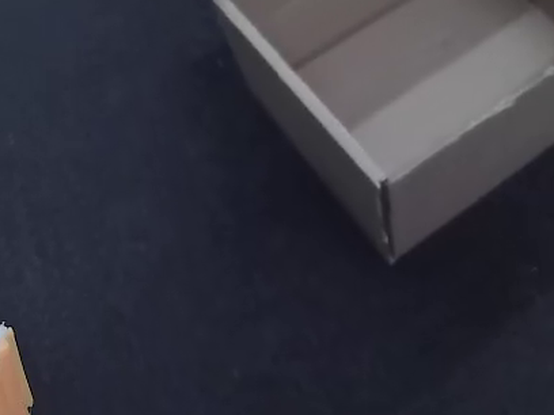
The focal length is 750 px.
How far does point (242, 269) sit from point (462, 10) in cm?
19.5

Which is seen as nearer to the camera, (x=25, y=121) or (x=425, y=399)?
(x=425, y=399)

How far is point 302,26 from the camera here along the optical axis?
0.39m

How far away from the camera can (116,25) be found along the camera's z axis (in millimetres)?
451

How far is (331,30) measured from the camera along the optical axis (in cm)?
40.5

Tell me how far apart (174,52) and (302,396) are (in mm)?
215

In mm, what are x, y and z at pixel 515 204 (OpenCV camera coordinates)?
(119, -2, 360)

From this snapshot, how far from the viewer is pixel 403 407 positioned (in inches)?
13.03

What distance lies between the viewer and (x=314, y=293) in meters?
0.36

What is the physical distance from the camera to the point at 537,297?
1.112 ft

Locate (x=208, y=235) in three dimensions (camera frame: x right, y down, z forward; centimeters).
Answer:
(-3.5, 1.4, 38.2)

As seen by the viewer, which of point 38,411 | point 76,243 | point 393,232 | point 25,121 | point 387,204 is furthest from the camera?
point 25,121

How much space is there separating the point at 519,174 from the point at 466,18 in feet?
0.34

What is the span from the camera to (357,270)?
0.36 m

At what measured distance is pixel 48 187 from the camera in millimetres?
412

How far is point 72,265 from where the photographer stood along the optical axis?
390mm

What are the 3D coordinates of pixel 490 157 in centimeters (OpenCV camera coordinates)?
(9.5, -2.2, 32.4)

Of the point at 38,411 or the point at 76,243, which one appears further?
the point at 76,243

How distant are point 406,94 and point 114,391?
0.22m

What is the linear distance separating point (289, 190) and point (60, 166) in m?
0.14

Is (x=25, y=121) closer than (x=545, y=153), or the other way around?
(x=545, y=153)

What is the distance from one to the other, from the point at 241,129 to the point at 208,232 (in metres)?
0.06

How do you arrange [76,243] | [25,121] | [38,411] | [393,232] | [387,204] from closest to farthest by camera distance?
[387,204] → [393,232] → [38,411] → [76,243] → [25,121]
